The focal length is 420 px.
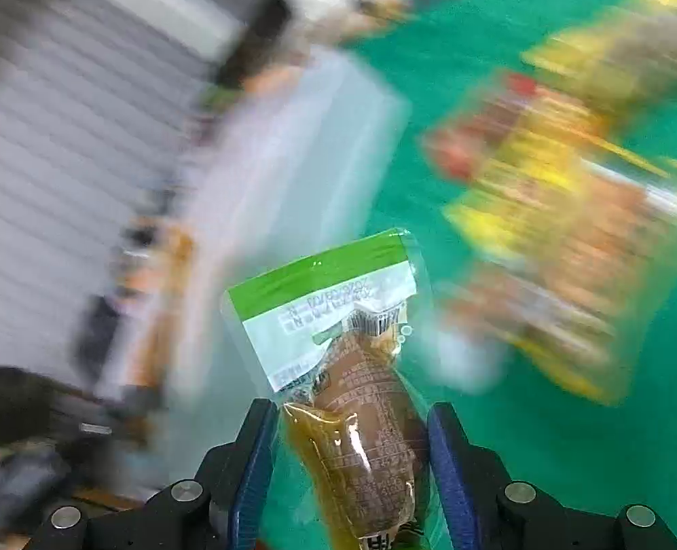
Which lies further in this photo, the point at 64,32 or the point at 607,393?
the point at 64,32

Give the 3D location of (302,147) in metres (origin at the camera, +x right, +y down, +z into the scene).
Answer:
(-0.037, -0.133, 0.419)

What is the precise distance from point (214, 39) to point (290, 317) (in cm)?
195.4

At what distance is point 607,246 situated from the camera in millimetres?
196

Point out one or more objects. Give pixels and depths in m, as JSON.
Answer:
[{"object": "small green-topped pouch", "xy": [354, 397], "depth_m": 0.115}, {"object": "yellow snack bags", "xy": [578, 234], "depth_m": 0.221}]

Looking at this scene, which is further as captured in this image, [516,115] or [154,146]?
[154,146]

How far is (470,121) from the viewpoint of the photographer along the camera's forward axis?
0.35 m

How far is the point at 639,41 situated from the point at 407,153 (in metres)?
0.26

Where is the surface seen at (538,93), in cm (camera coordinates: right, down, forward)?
(16.9, -15.8, 30.4)

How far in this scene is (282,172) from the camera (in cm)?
41.1

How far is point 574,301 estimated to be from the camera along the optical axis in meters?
0.20

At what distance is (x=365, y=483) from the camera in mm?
104

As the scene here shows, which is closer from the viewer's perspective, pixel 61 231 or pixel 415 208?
pixel 415 208

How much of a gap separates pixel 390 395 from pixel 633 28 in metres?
0.29

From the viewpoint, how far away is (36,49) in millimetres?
1766

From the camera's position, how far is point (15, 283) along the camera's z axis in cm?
198.0

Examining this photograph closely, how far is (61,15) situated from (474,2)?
261.7 centimetres

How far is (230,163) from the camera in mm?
648
